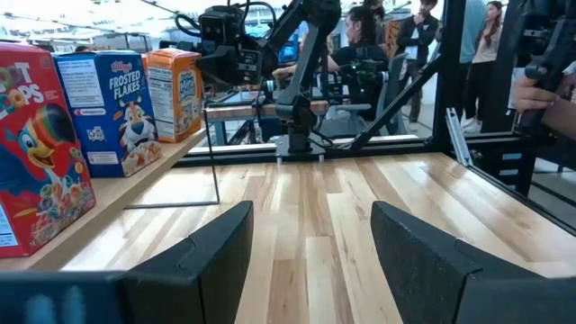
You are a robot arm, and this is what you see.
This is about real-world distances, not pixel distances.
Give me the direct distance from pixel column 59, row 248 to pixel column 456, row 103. I'd say 78.9cm.
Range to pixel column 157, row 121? Approximately 41.7cm.
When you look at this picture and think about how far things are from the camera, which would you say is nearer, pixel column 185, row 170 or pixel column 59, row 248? It looks like pixel column 59, row 248 is nearer.
